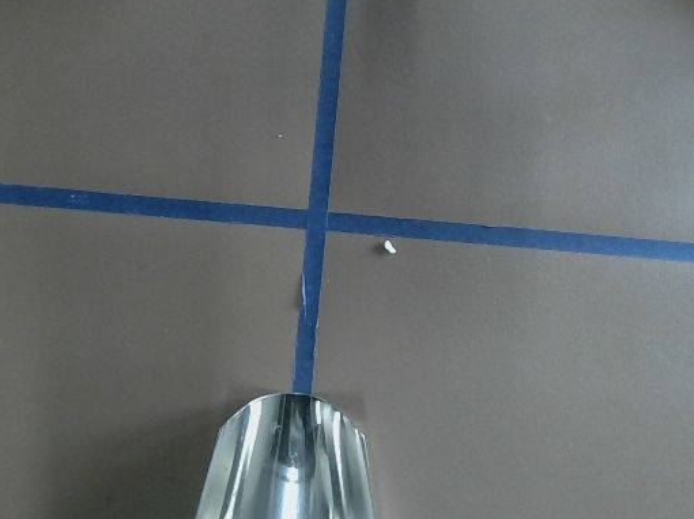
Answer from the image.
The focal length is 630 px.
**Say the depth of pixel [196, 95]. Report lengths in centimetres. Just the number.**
31.8

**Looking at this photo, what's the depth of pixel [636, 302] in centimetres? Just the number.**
32.9

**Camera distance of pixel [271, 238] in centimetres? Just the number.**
31.9

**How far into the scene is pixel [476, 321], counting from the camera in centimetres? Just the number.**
32.5

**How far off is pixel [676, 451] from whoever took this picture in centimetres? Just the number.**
33.1

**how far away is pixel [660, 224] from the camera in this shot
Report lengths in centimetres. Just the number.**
33.0

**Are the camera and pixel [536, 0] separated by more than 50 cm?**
Nope

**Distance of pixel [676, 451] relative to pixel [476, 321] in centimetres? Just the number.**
12.8

